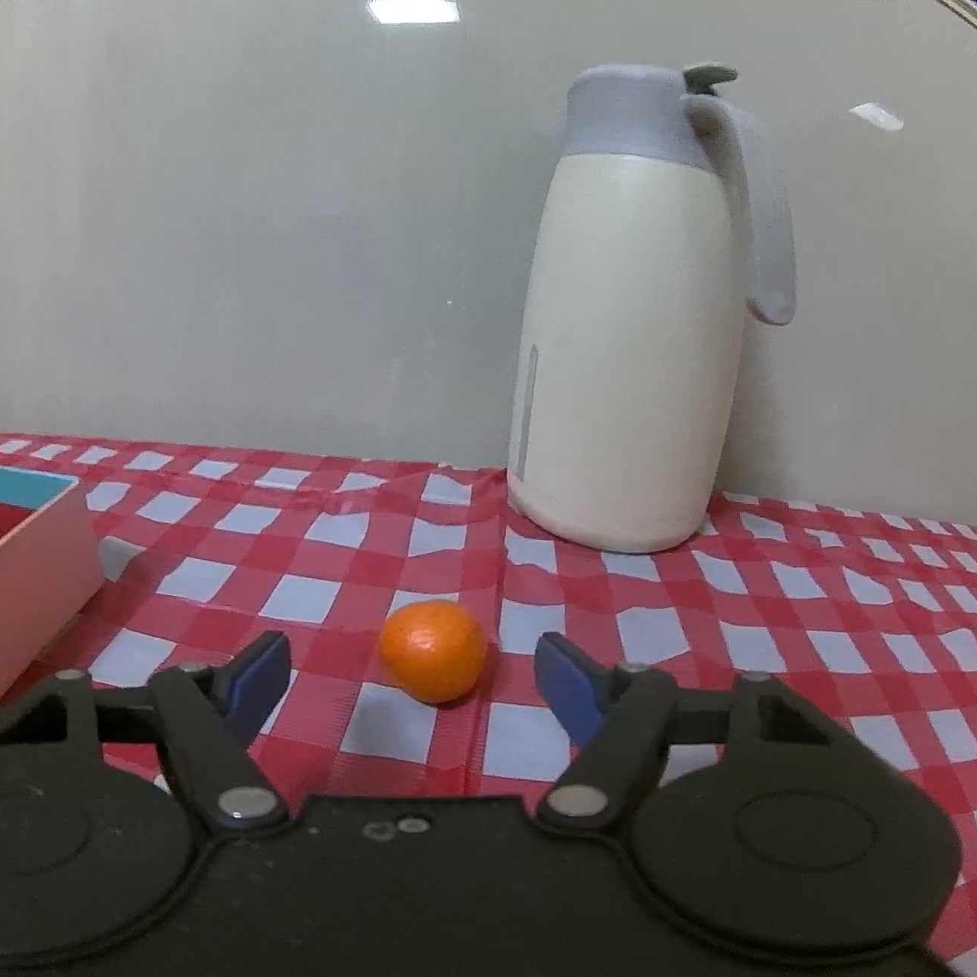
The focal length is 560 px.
Q1. Ignore everything else; how wide is the tangerine @ column 431, row 645 (centimetres)?
A1. 3.5cm

Q2. the depth at the white thermos jug @ column 664, row 232 (centimetres)?
A2. 22.2cm

